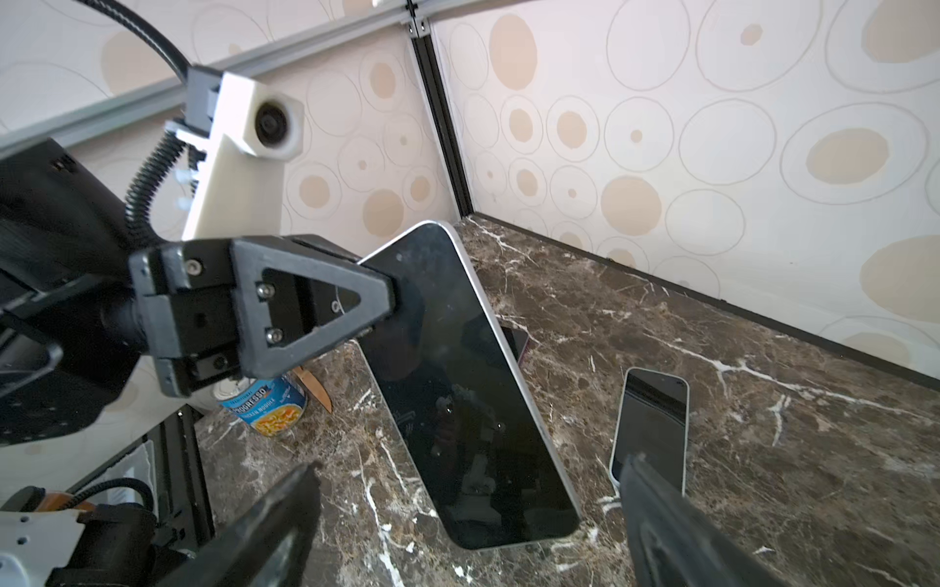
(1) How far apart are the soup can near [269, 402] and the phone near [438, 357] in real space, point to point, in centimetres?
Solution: I'd say 45.6 cm.
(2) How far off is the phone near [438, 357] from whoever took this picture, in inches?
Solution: The camera is 6.2 in from the phone near [438, 357].
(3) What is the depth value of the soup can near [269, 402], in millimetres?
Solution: 490 mm or so.
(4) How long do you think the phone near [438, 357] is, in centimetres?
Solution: around 14.9 cm
